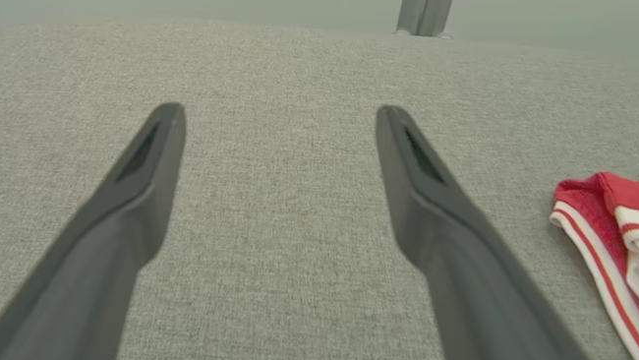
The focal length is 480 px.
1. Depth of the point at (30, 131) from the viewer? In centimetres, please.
27.9 centimetres
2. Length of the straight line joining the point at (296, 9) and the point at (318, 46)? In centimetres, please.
36.2 centimetres
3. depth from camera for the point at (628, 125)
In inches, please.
13.7 inches
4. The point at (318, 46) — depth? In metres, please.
0.401 metres
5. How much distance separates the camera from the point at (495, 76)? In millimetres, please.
387 millimetres
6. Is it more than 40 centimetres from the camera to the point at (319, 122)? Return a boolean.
false
